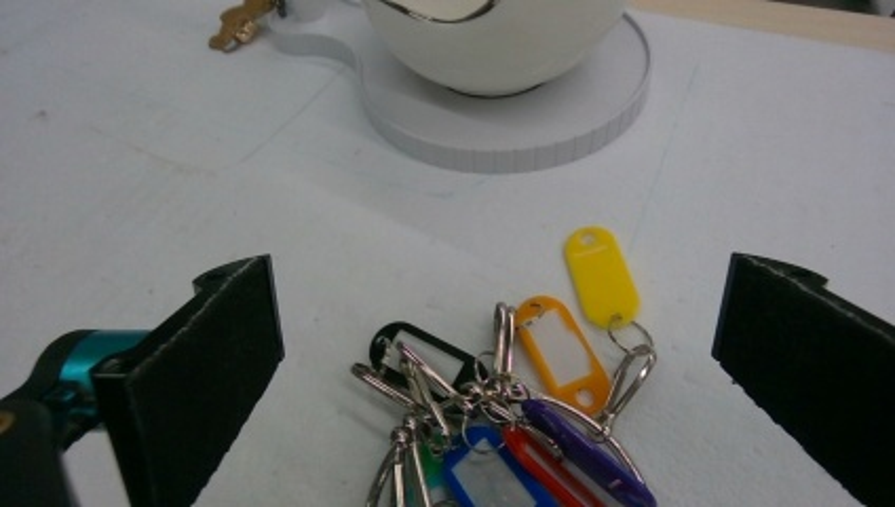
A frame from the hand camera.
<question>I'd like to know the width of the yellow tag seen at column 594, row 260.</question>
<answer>Around 0.9 inches</answer>
